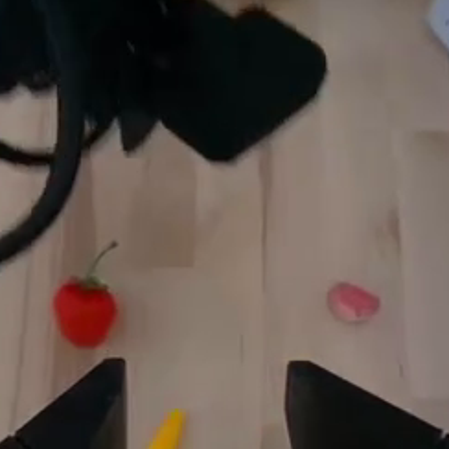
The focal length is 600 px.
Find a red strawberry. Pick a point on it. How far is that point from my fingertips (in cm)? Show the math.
Where the fingertips would meet: at (208, 393), depth ≈ 11.0 cm
Red strawberry: at (85, 302), depth ≈ 37.7 cm
Ahead = object depth − fingertip depth = 37.7 − 11.0 = 26.7 cm
Right of the fingertips ≈ -5.3 cm
Down from the fingertips ≈ -1.1 cm
Straight-line distance = √(ahead² + right² + down²) = √(26.7² + (-5.3)² + (-1.1)²) = 27.2 cm
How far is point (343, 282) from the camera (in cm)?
40.2
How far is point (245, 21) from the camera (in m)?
0.22
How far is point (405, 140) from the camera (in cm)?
42.9
